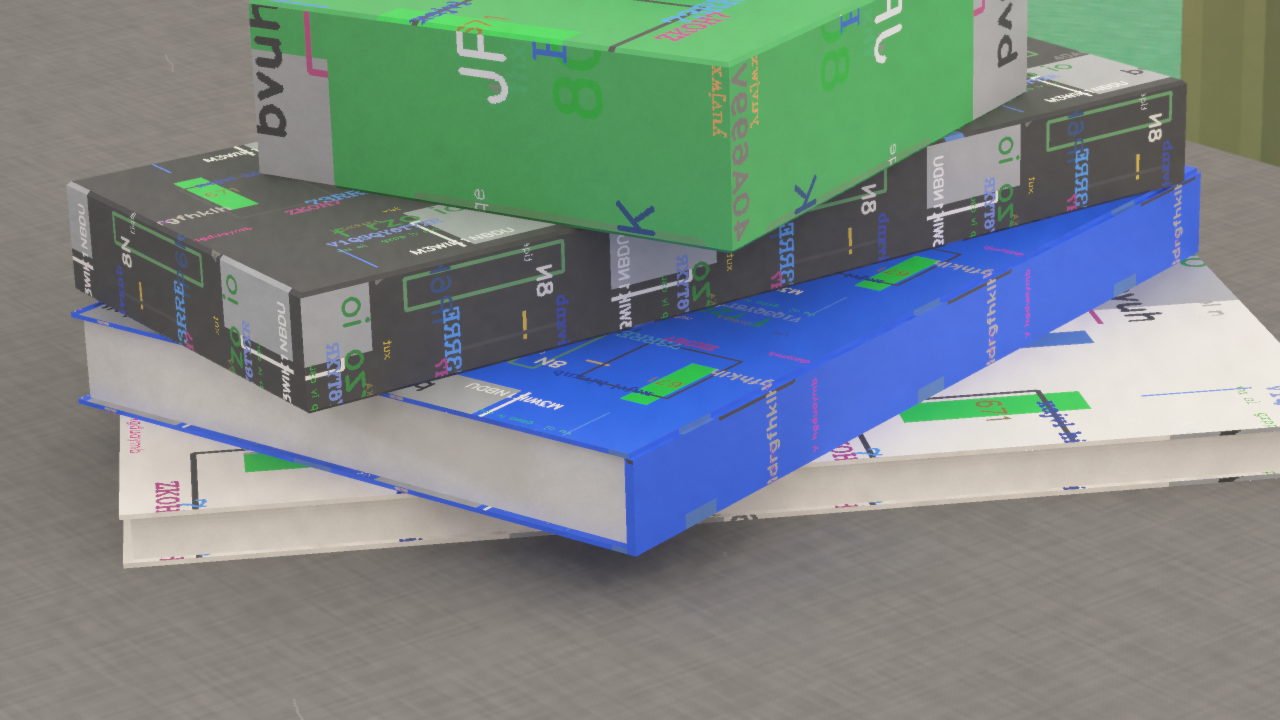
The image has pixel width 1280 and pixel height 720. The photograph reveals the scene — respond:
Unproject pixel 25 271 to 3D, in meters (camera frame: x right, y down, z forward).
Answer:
(-0.147, -0.021, 0.823)

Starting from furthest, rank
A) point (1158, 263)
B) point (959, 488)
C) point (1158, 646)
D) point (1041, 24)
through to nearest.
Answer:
point (1041, 24) → point (1158, 263) → point (959, 488) → point (1158, 646)

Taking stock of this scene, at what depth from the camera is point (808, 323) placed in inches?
26.75

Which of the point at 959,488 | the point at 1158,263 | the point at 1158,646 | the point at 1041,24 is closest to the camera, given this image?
the point at 1158,646

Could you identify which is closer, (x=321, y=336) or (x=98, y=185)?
(x=321, y=336)

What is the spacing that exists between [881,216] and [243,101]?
30.2 centimetres

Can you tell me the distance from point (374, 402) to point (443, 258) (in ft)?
0.102

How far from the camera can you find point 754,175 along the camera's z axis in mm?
647

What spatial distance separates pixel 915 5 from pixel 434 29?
9.9 centimetres

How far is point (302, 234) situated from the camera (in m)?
0.664

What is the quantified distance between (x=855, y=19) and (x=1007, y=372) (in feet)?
0.277

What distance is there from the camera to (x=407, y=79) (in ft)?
2.209

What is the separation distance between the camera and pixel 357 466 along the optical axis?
662 millimetres

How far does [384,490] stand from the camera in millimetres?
655

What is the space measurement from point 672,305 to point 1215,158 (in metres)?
0.249

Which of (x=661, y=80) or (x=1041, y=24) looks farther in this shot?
(x=1041, y=24)

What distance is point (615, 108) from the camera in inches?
25.55

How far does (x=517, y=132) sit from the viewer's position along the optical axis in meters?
0.663

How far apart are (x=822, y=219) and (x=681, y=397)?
0.074 meters

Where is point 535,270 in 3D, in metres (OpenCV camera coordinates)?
(-0.020, -0.017, 0.660)

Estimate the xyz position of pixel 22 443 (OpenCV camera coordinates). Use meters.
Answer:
(-0.128, 0.017, 0.715)

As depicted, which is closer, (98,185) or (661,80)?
(661,80)

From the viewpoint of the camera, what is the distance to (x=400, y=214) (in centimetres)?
67.5
